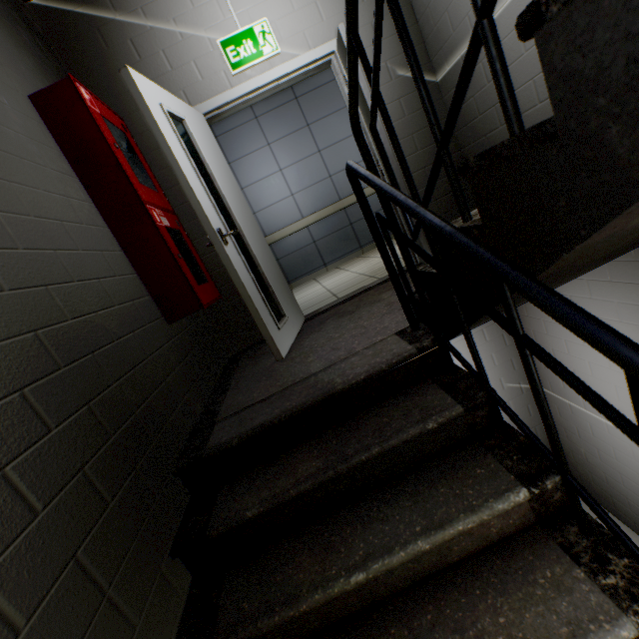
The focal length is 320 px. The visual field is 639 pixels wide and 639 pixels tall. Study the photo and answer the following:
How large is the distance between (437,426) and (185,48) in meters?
3.54

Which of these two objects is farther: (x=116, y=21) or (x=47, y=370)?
(x=116, y=21)

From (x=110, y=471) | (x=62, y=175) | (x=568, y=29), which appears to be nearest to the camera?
(x=568, y=29)

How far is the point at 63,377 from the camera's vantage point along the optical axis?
4.00 ft

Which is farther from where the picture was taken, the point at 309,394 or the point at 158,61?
the point at 158,61

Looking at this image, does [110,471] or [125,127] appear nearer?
[110,471]

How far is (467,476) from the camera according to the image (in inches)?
47.9

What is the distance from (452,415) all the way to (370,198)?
5.76 meters

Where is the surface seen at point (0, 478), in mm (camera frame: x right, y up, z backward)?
(-867, -433, -869)

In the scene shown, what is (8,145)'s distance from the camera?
1.55 meters

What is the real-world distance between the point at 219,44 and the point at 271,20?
0.50 metres

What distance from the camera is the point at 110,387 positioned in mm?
1433

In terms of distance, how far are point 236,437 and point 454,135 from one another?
3359 millimetres

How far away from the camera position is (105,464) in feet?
3.98

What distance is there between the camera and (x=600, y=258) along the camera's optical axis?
1154 mm

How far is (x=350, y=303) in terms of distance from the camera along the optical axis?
3084 millimetres

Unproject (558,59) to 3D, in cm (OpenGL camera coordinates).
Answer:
(39, 42, -52)

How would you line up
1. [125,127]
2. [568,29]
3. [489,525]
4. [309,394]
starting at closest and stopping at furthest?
1. [568,29]
2. [489,525]
3. [309,394]
4. [125,127]

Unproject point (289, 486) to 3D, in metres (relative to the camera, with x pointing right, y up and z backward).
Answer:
(-0.13, -0.70, -1.35)

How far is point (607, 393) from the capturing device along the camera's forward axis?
285cm

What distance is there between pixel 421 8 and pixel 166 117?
2453 mm

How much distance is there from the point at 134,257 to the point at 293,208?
4451 millimetres

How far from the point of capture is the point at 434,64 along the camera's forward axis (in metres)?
2.96
